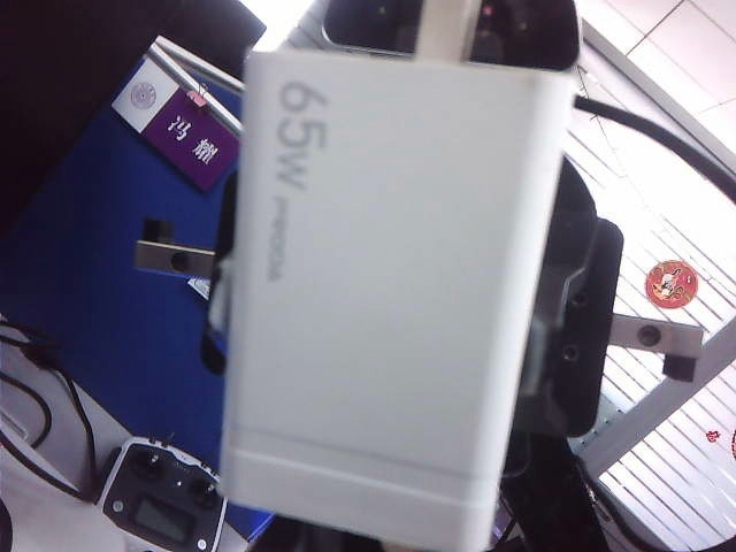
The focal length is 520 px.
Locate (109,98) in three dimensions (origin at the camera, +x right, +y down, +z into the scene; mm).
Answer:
(-259, -173, 507)

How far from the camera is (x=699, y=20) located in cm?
182.5

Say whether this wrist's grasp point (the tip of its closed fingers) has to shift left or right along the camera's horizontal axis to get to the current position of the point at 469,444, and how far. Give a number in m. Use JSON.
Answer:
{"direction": "right", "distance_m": 0.022}

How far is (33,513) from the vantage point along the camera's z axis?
1.776 ft

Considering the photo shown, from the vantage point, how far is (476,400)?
0.229 feet

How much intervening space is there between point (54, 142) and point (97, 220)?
295 mm

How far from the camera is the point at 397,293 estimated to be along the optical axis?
6.6 centimetres

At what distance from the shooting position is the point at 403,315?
2.63 inches

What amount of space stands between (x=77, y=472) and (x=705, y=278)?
6.126 feet

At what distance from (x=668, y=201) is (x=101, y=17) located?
5.913ft

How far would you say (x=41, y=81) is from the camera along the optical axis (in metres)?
0.414

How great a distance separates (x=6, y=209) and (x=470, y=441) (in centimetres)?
57.0

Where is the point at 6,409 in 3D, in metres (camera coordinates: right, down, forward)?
(-0.483, 0.173, 0.679)

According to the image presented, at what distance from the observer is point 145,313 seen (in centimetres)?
76.2

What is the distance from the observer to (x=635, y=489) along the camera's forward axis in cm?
196.7

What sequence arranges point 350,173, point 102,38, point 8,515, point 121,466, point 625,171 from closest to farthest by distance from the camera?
point 350,173 < point 102,38 < point 8,515 < point 121,466 < point 625,171

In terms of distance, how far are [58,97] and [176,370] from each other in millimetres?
433

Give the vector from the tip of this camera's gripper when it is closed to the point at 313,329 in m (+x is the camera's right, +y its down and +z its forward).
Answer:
(0.001, -0.031, -0.025)

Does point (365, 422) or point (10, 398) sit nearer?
point (365, 422)

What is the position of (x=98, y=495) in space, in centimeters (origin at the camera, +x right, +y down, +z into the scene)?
(-35.7, 27.9, 67.0)

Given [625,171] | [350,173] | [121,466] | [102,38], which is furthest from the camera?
[625,171]

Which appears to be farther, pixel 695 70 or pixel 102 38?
pixel 695 70

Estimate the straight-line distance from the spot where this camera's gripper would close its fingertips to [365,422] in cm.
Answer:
3.0

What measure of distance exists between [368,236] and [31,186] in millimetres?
556

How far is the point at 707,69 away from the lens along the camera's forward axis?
1.838 metres

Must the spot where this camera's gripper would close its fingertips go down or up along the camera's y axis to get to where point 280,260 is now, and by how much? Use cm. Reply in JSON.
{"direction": "up", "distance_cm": 4.0}

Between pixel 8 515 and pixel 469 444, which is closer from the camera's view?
pixel 469 444
